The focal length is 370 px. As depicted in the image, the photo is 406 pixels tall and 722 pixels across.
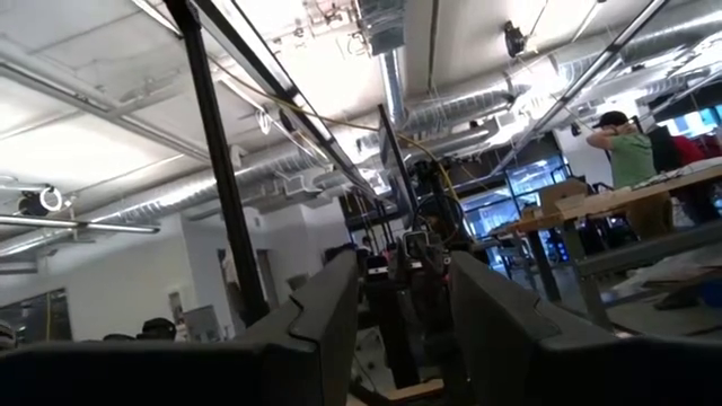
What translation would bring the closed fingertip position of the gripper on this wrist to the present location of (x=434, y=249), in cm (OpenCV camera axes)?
(10.7, 5.7, 50.6)

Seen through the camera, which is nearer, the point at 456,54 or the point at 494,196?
the point at 456,54

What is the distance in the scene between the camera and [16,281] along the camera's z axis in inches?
213.12

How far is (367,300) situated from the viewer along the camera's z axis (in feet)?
3.647

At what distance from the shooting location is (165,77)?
10.466 feet

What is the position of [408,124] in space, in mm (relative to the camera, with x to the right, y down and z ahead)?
(579, -1039, 4768)

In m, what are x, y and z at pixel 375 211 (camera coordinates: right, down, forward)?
(0.174, 0.108, 5.940)

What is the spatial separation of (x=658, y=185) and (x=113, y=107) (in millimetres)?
4199

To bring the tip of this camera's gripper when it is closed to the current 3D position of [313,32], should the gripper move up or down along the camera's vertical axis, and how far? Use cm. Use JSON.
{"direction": "up", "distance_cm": 150.9}

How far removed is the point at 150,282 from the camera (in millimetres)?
5303

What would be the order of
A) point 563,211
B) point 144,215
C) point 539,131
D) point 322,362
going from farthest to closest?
point 539,131 > point 144,215 > point 563,211 > point 322,362

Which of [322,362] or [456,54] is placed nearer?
[322,362]

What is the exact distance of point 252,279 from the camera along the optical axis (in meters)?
0.787

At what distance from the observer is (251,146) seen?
4796mm

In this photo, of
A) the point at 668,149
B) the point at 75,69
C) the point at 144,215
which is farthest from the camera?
the point at 144,215

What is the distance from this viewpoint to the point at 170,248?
5402 millimetres

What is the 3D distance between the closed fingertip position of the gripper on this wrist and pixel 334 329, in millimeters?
41

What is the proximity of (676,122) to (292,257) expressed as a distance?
6.054m

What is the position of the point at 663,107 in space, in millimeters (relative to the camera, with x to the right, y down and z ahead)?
(4446, -1441, 5394)

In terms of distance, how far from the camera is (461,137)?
5459mm

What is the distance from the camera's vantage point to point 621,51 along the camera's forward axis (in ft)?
13.618

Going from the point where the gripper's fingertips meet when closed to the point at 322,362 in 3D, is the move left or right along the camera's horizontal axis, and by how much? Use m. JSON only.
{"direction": "left", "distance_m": 0.018}

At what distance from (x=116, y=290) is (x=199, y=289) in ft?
4.051

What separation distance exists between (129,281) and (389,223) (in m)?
3.976

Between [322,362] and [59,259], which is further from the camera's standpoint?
[59,259]

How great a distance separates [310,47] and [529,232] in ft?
8.138

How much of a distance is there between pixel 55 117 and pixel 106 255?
112.82 inches
